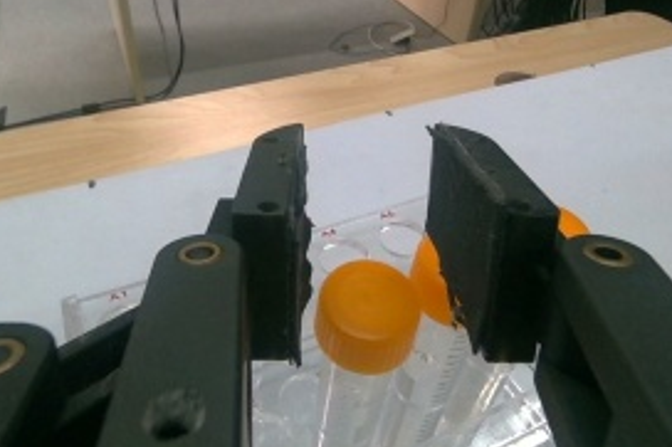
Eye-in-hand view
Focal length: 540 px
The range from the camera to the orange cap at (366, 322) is 9.0 cm.
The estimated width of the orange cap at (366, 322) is 1.7 cm.
